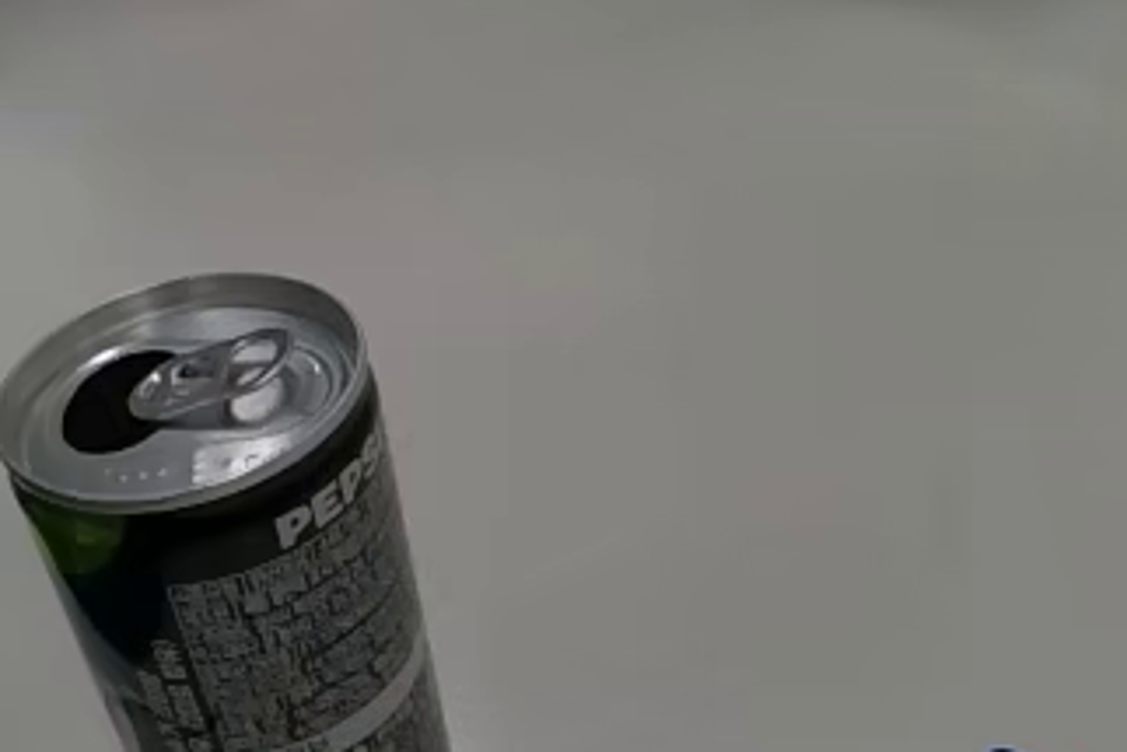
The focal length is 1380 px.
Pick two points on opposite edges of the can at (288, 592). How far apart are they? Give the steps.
Physical size ≈ 4.7 cm
Edge pixels: (94, 671), (406, 546)
Size in pixels = √((406 − 94)² + (671 − 546)²) = 336 px
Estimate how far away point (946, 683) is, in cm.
25.8
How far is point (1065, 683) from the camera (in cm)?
25.5
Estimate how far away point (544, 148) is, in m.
0.450
